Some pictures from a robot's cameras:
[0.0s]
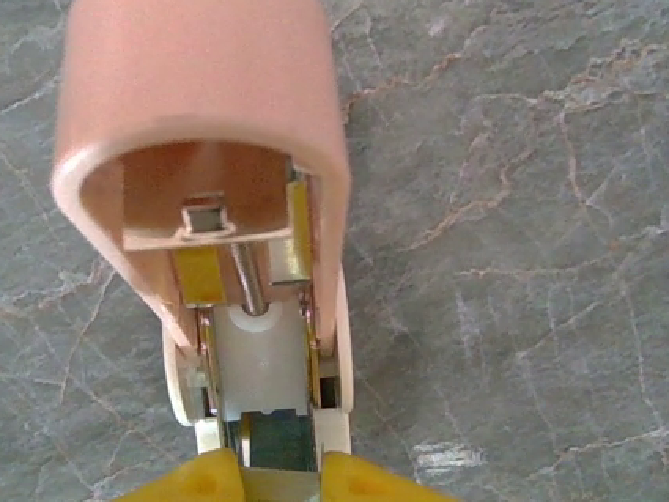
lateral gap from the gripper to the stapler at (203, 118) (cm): 0.5 left
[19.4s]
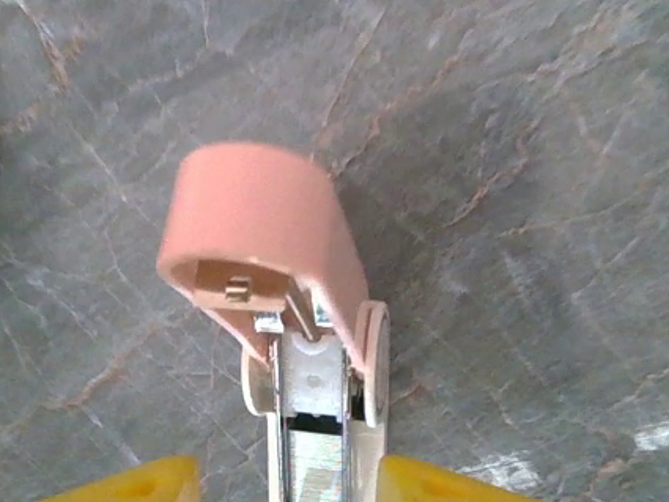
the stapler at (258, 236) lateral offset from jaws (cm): 0.4 left
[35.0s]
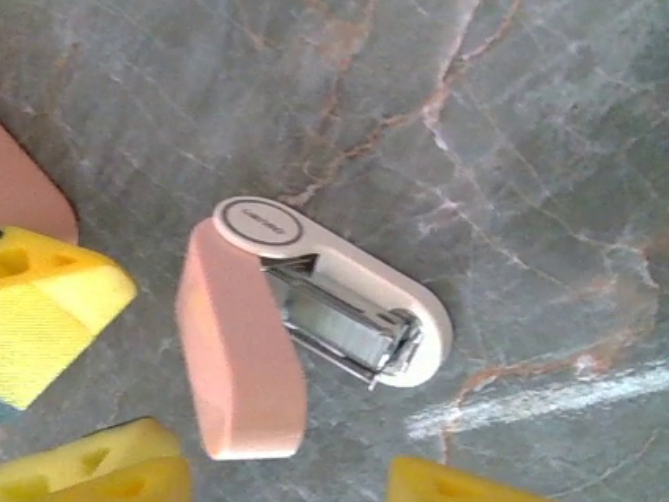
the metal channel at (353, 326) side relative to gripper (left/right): right
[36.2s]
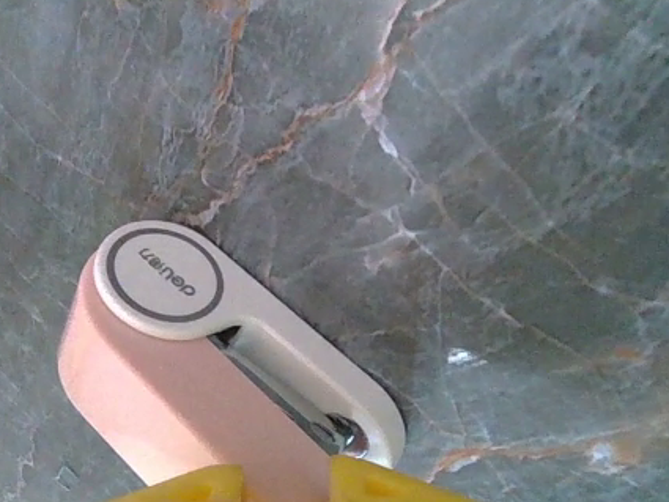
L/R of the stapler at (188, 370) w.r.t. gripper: left
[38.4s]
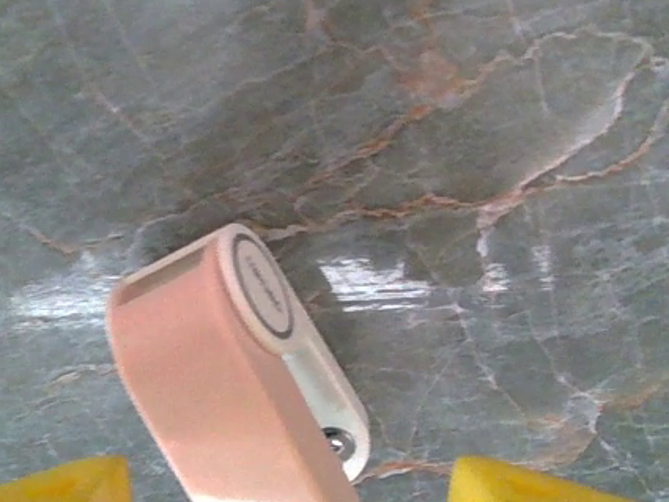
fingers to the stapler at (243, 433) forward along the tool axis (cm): 0.9
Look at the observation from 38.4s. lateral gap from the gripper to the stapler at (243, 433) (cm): 0.8 left
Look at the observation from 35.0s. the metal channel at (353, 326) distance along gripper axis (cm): 5.8
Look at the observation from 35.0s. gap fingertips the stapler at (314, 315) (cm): 6.4
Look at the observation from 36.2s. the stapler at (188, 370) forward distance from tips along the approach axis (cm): 1.2
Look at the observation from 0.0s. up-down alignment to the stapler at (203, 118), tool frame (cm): 6.4 up
